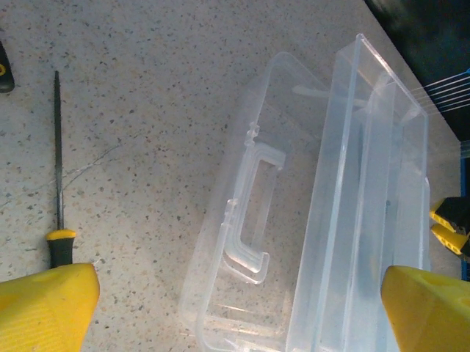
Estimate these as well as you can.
The translation of the screwdriver located at (59,238) that puts it where the moulded carrying handle located at (253,259) is, in camera coordinates, is 5.1 in to the right, 1.6 in down and 3.7 in forward.
compared to the dark metal shaft located at (57,124), the moulded carrying handle located at (253,259) is more to the right in this shot.
